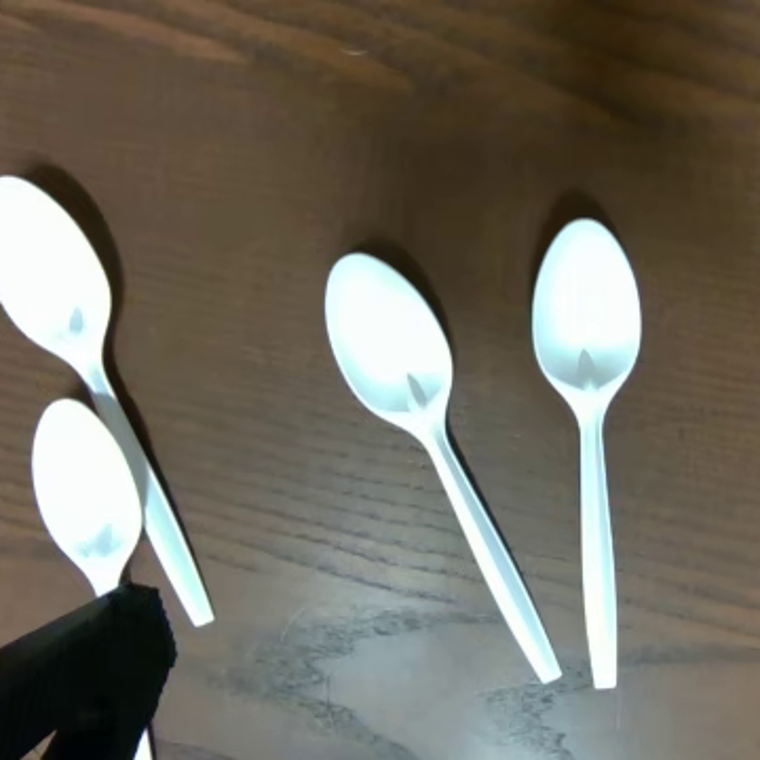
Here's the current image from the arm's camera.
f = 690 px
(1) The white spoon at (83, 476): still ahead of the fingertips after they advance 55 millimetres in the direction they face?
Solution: Yep
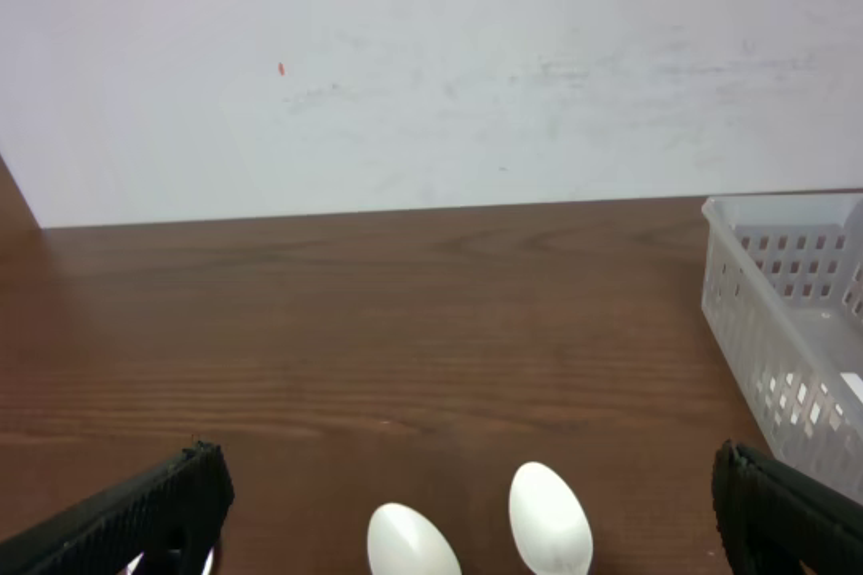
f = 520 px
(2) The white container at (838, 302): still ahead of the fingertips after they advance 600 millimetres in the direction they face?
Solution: Nope
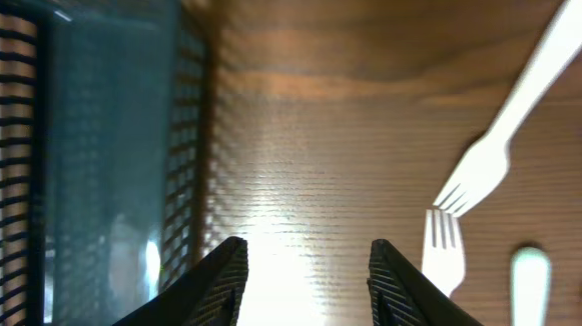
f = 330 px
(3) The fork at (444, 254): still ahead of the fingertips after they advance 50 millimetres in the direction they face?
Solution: Yep
